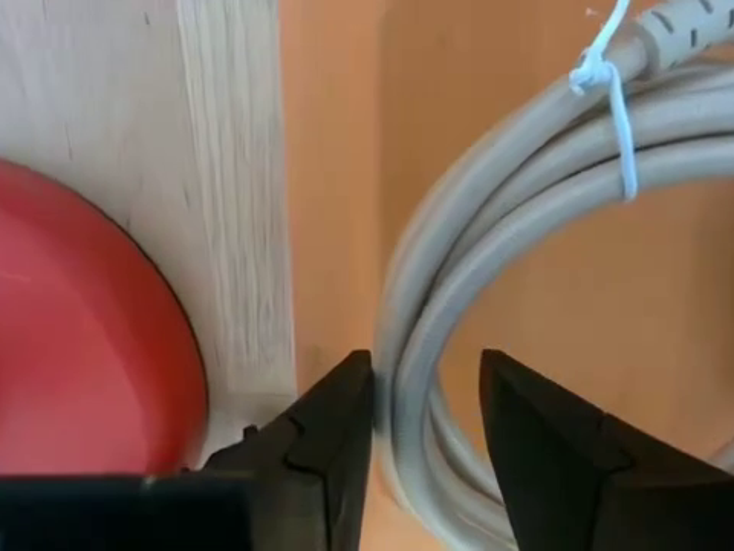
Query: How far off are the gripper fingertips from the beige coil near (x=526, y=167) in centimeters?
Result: 4.8 cm
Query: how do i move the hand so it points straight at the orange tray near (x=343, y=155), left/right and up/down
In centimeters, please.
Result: left: 1.9 cm and up: 4.1 cm
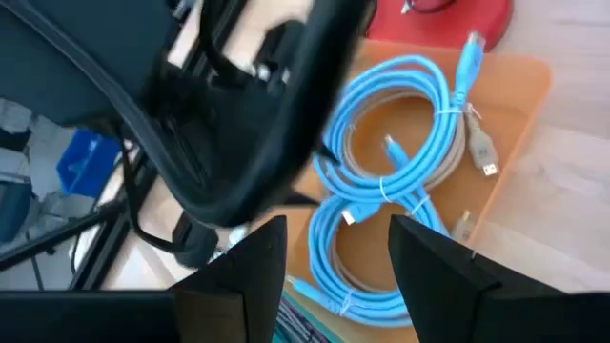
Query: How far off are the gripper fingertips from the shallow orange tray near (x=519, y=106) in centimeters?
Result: 26.4 cm
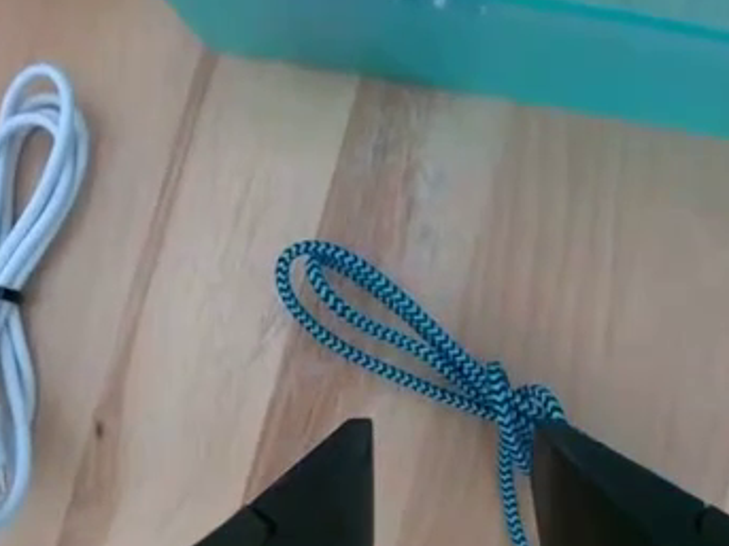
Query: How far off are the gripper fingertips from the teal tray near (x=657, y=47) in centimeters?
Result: 10.2 cm
